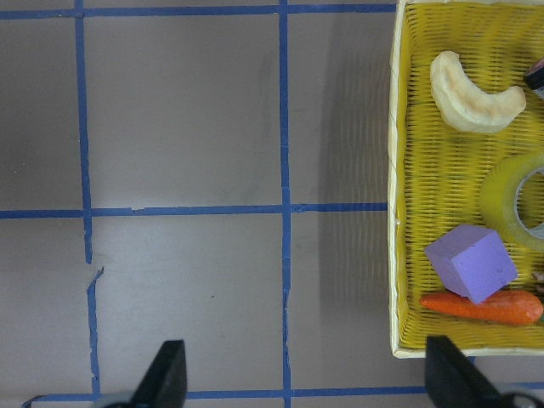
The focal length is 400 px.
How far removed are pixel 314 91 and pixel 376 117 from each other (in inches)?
3.20

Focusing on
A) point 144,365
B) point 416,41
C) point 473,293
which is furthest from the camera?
point 144,365

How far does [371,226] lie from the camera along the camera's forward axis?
1.614ft

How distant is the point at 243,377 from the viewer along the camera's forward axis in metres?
0.504

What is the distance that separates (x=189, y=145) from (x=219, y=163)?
0.138 ft

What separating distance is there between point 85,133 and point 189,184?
0.140 meters

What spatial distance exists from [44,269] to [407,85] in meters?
0.498

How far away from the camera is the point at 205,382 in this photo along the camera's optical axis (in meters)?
0.504

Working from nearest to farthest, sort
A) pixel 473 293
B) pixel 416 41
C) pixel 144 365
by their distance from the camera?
pixel 473 293
pixel 416 41
pixel 144 365

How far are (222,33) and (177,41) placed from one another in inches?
2.15

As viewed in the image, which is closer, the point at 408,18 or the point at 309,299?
the point at 408,18

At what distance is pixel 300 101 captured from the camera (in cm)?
48.0

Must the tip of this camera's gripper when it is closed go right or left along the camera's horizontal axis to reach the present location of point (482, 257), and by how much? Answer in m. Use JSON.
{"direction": "right", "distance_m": 0.210}

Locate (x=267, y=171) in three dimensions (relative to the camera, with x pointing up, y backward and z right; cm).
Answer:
(4.0, -48.6, -0.8)

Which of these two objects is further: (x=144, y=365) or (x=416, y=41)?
(x=144, y=365)

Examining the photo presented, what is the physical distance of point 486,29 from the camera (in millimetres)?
450

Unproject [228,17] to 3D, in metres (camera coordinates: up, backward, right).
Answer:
(0.223, -0.472, -0.054)

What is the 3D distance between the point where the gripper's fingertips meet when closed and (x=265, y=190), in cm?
33.6

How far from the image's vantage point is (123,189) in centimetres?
48.6

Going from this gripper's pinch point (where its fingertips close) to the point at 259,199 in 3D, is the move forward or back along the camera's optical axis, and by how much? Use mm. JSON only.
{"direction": "forward", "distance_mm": 328}

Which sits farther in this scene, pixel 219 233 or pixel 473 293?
pixel 219 233

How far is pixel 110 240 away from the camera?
1.608 ft

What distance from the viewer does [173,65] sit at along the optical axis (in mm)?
475

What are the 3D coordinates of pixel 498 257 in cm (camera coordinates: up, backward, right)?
(-5.7, -42.0, 23.9)

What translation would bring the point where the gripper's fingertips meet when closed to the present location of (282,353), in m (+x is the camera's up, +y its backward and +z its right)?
(-0.132, -0.342, 0.000)

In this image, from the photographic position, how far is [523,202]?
1.603 ft

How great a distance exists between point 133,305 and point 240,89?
299 millimetres
